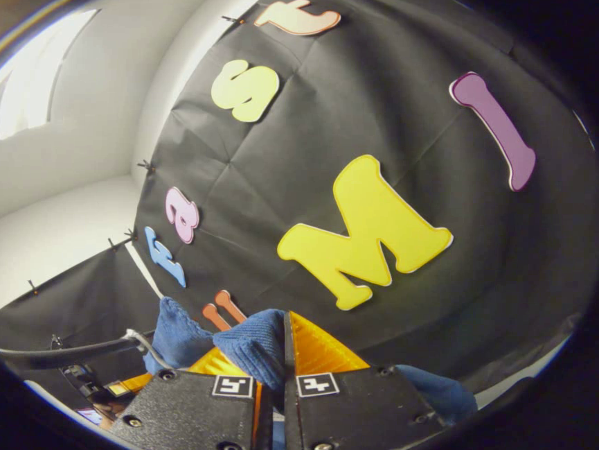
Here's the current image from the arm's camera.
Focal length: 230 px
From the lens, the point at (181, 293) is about 0.91 meters away.
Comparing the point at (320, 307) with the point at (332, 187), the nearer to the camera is the point at (332, 187).
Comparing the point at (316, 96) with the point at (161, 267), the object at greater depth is the point at (161, 267).
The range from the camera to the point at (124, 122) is 1.37 meters.
